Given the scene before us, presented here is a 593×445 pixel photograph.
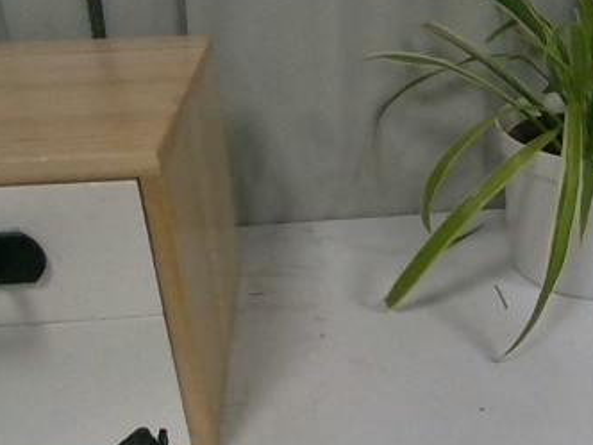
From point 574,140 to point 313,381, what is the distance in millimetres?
257

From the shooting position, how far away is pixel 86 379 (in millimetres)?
412

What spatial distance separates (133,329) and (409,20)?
38.6 cm

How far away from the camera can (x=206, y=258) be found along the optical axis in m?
0.466

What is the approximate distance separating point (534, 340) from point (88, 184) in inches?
13.96

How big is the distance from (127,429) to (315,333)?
18.4cm

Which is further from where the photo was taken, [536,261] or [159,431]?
[536,261]

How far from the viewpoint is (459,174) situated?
2.265 feet

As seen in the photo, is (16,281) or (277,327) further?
(277,327)

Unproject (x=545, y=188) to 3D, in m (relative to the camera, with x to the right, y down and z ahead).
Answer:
(0.198, -0.027, 0.551)

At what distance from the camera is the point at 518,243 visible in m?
0.609

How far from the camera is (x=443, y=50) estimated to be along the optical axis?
64.8cm

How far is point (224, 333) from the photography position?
0.524 metres

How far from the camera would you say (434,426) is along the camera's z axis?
18.26 inches

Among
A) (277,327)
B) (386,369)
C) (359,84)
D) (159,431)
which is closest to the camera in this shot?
(159,431)

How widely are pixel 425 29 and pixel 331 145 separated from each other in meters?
0.139

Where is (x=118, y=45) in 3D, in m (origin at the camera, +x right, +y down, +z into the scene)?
(-0.132, -0.132, 0.559)

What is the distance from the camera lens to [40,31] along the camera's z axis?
630mm

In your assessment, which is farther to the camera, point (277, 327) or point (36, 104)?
point (277, 327)

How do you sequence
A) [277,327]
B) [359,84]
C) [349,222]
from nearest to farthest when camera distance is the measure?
[277,327]
[359,84]
[349,222]

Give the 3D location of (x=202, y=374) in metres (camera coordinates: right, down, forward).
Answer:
(-0.055, 0.091, 0.426)

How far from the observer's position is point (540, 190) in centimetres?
55.8

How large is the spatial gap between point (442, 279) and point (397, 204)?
0.417ft
